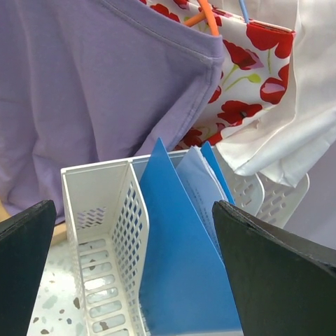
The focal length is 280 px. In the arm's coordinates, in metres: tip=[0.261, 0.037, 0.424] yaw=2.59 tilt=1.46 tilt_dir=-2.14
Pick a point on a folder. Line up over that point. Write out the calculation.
Folder: pixel (186, 266)
Spot straight below the gripper: (97, 306)
Error right in the picture: about 0.084 m
Error up in the picture: about 0.012 m
Picture right, in the arm's axes = (cos(yaw), sin(yaw)) = (cos(2.59), sin(2.59)) = (-0.852, 0.524)
Picture up, in the arm's axes = (-sin(yaw), cos(yaw)) = (-0.524, -0.852)
Move = error right * picture right + error up * picture up = 0.084 * (-0.852, 0.524) + 0.012 * (-0.524, -0.852) = (-0.078, 0.034) m
Goal = tip + move = (0.261, 0.037) + (-0.078, 0.034) = (0.183, 0.071) m
Length of the move = sqrt((-0.078)^2 + 0.034^2) = 0.085 m
Lined up before the move (within 0.02 m)? 0.085 >= 0.02, so no
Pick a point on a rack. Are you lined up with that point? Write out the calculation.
Rack: pixel (109, 231)
Spot straight below the gripper: (97, 306)
Error right in the picture: about 0.013 m
Error up in the picture: about 0.130 m
Picture right, in the arm's axes = (cos(yaw), sin(yaw)) = (cos(2.59), sin(2.59)) = (-0.852, 0.524)
Picture up, in the arm's axes = (-sin(yaw), cos(yaw)) = (-0.524, -0.852)
Move = error right * picture right + error up * picture up = 0.013 * (-0.852, 0.524) + 0.130 * (-0.524, -0.852) = (-0.079, -0.104) m
Goal = tip + move = (0.261, 0.037) + (-0.079, -0.104) = (0.182, -0.067) m
Length of the move = sqrt((-0.079)^2 + (-0.104)^2) = 0.131 m
Lined up (within 0.02 m)? 0.131 >= 0.02, so no
